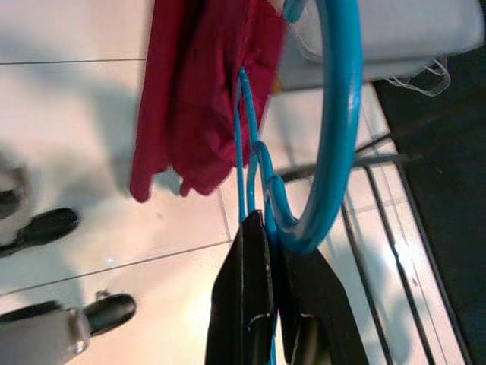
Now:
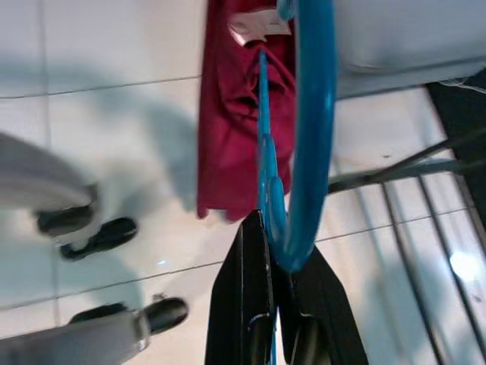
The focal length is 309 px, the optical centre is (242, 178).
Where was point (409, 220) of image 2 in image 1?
[358, 211]
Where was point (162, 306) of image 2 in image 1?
[106, 304]
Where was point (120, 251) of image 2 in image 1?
[57, 245]
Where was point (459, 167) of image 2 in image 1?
[401, 161]
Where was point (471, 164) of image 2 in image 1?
[412, 158]
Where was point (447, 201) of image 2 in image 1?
[392, 193]
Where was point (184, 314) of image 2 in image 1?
[132, 312]
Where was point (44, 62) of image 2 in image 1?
out of view
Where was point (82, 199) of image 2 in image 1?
[6, 183]
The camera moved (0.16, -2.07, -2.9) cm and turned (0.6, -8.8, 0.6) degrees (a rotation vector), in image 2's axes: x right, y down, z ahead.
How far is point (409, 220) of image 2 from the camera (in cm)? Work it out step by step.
Same point in image 1: (358, 211)
Lens distortion: small
Corrected for the turn = (358, 211) rotated by (-0.6, 8.8, -0.6) degrees = (417, 215)
Disparity in x = 417 - 409 = 8 px, too small to triangulate
Depth by eye ≈ 92.9 cm
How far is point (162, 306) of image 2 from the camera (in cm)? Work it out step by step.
Same point in image 1: (106, 304)
Lens distortion: small
Corrected for the turn = (106, 304) rotated by (-0.6, 8.8, -0.6) degrees = (160, 302)
Disparity in y = 302 - 306 = -4 px, too small to triangulate
Depth by eye ≈ 75.9 cm
